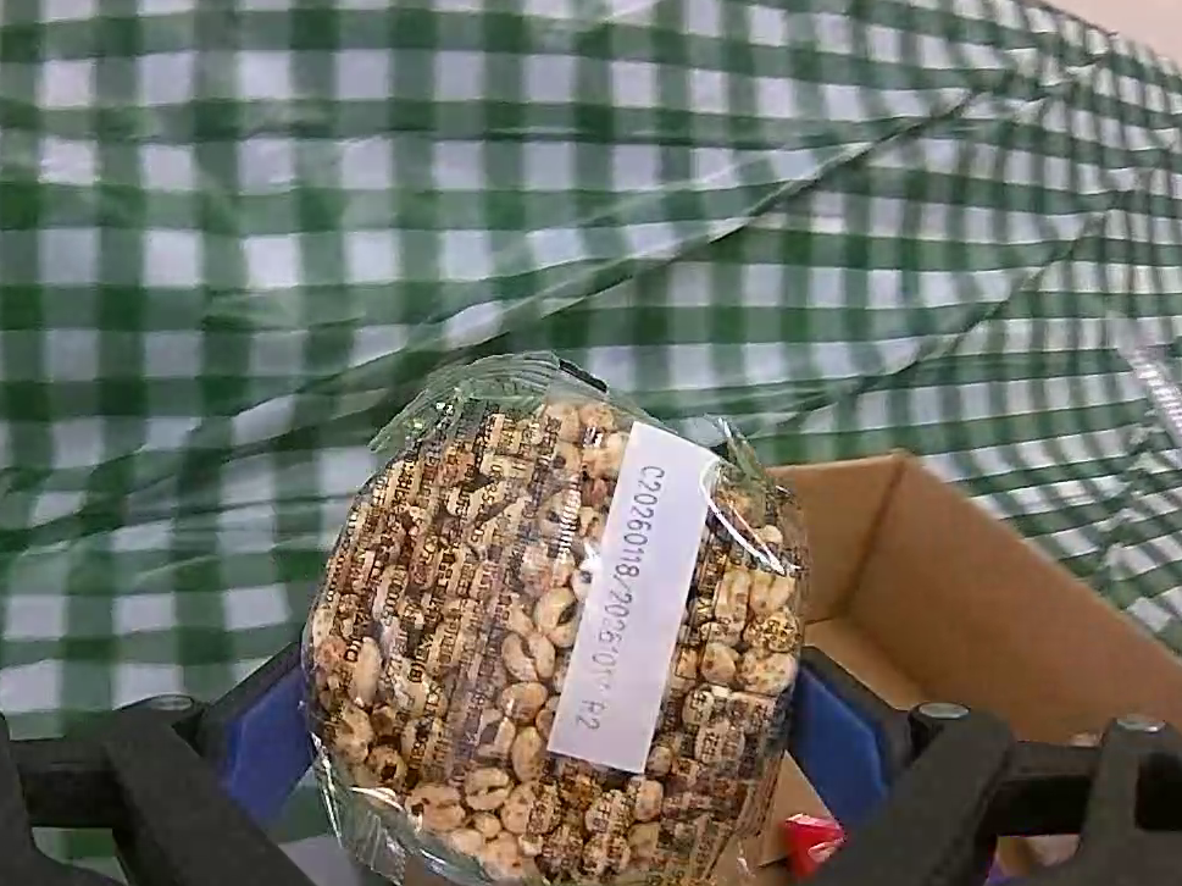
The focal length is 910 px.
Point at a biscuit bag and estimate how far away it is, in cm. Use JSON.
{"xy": [556, 631], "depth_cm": 12.8}
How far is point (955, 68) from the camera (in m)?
0.70
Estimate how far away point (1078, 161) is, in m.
0.80
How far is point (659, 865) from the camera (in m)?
0.12
